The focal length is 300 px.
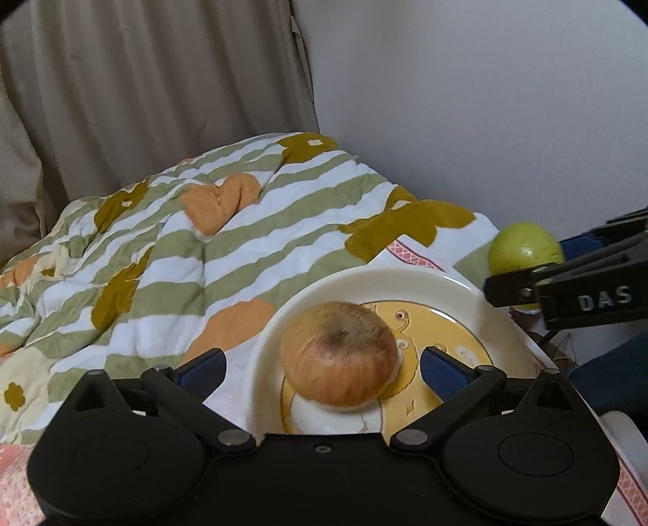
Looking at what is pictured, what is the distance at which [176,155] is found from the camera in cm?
107.0

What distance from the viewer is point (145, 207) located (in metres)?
0.790

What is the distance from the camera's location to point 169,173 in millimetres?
913

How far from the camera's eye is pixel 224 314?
18.62 inches

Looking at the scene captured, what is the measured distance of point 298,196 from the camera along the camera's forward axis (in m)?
0.711

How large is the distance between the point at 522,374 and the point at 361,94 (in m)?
0.945

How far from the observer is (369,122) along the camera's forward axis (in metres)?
0.890

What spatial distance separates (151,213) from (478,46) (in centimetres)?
93.9

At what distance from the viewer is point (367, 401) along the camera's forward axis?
171 mm

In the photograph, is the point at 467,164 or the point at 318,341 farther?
the point at 467,164

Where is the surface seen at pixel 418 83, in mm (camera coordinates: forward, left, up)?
(634, -247, 516)

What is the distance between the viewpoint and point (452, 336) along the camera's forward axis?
0.226 m

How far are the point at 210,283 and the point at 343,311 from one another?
0.455m

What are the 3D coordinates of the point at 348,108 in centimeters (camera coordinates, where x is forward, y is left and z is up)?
(94.3, -8.8, 61.4)

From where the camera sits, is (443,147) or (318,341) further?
(443,147)

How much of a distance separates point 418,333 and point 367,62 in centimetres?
86.0

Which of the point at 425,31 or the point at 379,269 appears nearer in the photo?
the point at 379,269

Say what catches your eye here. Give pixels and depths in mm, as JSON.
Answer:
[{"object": "reddish apple", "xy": [338, 354], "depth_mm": 161}, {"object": "cream plate", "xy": [478, 302], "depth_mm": 218}, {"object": "beige curtain", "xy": [141, 81], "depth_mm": 783}]
